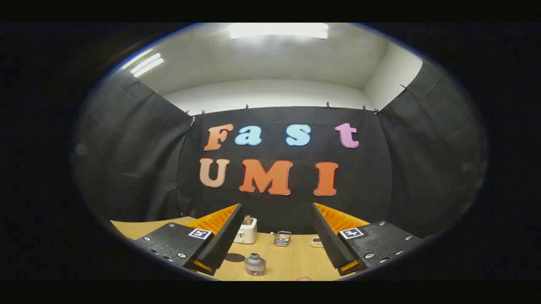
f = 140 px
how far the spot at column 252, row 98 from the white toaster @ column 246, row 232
1747 millimeters
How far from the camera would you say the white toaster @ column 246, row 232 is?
630 millimeters
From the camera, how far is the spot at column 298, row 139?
1044 millimeters
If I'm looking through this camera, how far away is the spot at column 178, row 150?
1057 millimeters
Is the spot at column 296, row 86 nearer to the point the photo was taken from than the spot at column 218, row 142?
no
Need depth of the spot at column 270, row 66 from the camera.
1586 millimeters
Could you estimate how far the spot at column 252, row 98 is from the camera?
1699 millimeters
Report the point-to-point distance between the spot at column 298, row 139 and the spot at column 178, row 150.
1076 millimeters
